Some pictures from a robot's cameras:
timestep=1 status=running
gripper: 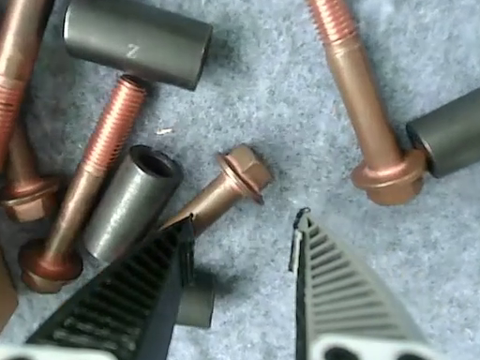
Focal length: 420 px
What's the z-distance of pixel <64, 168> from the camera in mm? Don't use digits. one hundred thirty-two millimetres
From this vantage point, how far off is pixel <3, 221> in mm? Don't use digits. one hundred forty millimetres
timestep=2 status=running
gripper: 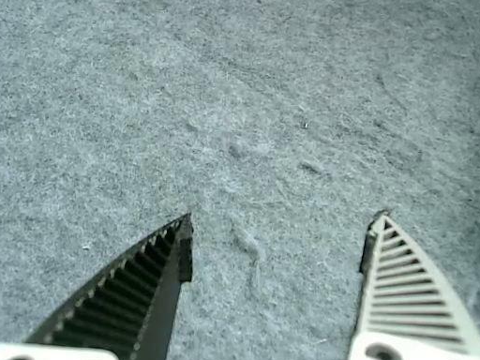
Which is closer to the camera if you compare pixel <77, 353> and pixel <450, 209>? pixel <77, 353>
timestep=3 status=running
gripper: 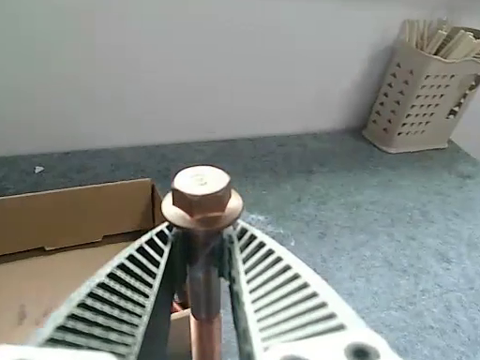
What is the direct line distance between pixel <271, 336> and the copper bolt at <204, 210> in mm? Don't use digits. thirty-nine millimetres
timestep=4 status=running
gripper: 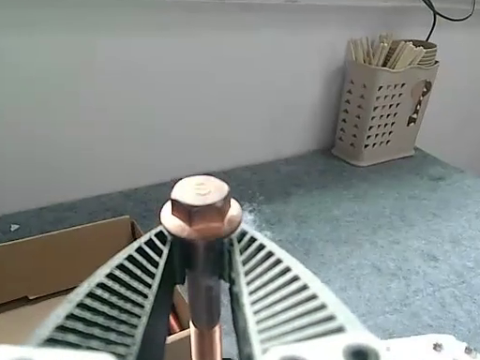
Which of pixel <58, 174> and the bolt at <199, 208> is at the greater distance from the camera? pixel <58, 174>
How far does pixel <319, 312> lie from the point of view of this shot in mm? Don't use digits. ninety millimetres
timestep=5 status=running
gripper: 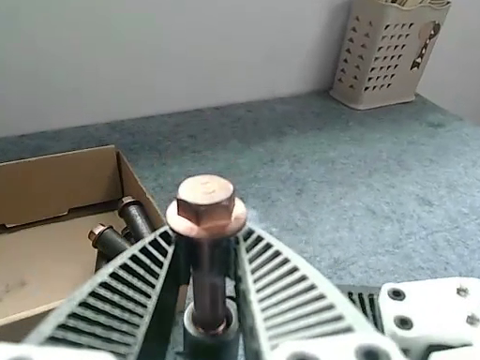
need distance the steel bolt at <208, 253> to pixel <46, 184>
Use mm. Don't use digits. two hundred seventy-six millimetres
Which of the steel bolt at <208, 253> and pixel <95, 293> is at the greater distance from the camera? the steel bolt at <208, 253>
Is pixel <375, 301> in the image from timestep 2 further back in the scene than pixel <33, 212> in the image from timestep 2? no
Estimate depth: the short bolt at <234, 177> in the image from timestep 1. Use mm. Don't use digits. one hundred twenty-one millimetres
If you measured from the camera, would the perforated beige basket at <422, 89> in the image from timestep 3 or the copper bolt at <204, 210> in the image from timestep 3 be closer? the copper bolt
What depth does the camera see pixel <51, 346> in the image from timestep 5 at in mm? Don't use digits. seventy-nine millimetres
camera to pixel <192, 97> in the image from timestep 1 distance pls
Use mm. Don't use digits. one hundred twenty-two millimetres
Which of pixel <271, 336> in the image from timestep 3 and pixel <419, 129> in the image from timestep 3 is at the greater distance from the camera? pixel <419, 129> in the image from timestep 3
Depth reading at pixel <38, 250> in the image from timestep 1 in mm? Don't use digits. one hundred thirty-four millimetres
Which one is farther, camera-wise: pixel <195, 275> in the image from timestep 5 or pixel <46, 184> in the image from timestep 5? pixel <46, 184> in the image from timestep 5
